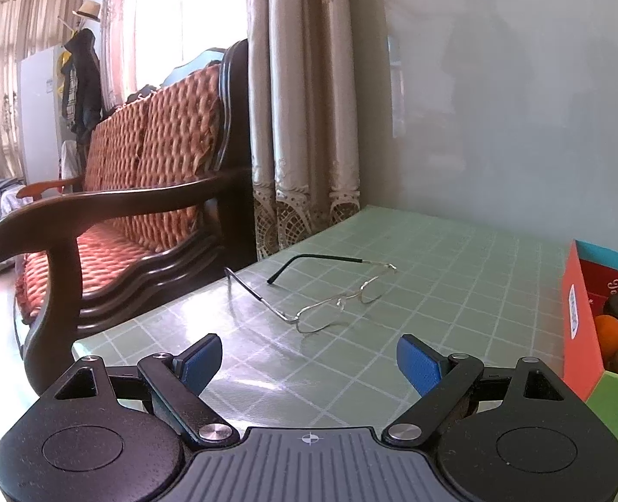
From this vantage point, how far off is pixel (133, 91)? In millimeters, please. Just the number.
1392

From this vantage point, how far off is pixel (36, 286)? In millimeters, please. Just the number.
565

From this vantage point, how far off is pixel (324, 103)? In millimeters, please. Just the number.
570

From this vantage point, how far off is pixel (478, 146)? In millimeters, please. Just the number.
481

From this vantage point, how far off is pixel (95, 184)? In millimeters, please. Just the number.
1371

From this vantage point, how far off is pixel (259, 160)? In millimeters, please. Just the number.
587

